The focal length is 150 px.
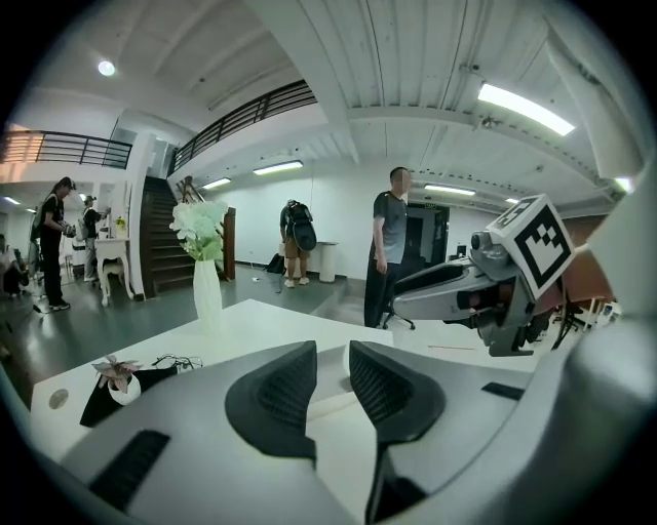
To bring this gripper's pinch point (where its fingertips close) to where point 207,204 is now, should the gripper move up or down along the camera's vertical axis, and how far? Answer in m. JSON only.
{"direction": "up", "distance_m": 0.191}

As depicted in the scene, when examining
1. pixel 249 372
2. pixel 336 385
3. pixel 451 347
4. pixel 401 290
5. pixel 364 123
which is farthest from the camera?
pixel 364 123

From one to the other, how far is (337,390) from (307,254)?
2.34m

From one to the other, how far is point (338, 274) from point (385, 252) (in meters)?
1.76

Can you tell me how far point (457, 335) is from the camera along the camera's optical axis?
159.9cm

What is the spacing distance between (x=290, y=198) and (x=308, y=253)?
1.56 meters

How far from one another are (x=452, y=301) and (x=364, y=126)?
277.8cm

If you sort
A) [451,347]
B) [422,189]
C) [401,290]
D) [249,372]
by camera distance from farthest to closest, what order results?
[422,189] → [451,347] → [401,290] → [249,372]

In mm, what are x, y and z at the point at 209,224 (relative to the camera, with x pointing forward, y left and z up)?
(286, 265, 90)

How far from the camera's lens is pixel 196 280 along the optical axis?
1.044 feet

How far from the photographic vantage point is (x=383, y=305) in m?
1.55

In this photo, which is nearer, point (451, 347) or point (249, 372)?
point (249, 372)

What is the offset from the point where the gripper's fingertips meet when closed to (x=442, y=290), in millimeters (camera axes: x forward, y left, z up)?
(24, -103, 28)

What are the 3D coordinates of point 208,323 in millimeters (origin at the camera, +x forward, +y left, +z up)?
(340, 326, -158)

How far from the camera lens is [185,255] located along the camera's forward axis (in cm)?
210.6

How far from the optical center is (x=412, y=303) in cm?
15.1

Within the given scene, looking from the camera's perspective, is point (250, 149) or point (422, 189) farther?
point (422, 189)

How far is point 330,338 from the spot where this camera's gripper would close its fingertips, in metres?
0.35

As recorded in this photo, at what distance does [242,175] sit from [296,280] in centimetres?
336.1

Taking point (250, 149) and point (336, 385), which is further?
point (250, 149)

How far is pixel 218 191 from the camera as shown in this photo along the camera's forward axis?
384.3cm

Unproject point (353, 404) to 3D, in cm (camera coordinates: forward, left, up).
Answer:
(21.3, -4.0, -24.2)

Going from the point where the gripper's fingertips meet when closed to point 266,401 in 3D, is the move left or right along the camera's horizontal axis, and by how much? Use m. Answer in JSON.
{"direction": "left", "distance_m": 0.039}

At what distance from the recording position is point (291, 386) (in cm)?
7.7

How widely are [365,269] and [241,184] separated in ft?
12.73

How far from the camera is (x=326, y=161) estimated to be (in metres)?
2.92

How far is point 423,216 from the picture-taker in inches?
172.47
